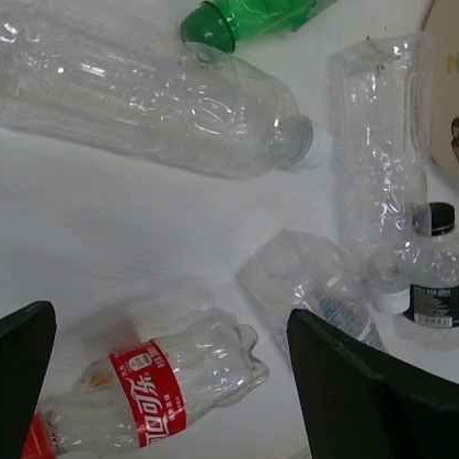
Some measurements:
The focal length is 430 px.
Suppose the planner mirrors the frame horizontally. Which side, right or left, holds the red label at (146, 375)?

Right

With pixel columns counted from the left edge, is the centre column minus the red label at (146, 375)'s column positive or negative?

Positive

